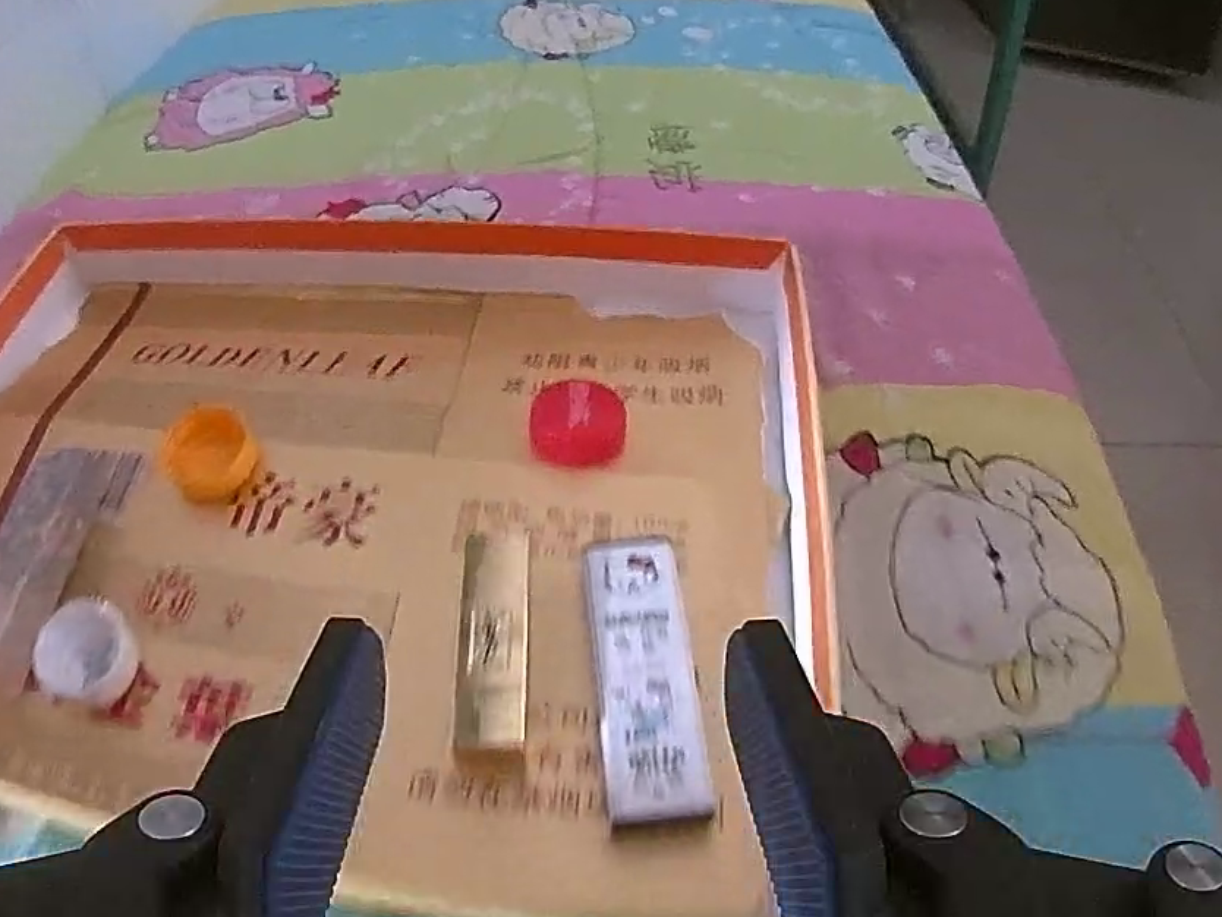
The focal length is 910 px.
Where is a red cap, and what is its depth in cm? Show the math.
Pixel: (573, 418)
Edge pixels: (529, 424), (626, 424)
Size in pixels = 626 − 529 = 97 px
Physical size ≈ 2.9 cm
Depth = focal length × physical size / size in pixels = 910 × 2.9 / 97 = 27.2 cm
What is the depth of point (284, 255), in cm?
33.7
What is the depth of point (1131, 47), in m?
1.69
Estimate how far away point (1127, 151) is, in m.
1.47
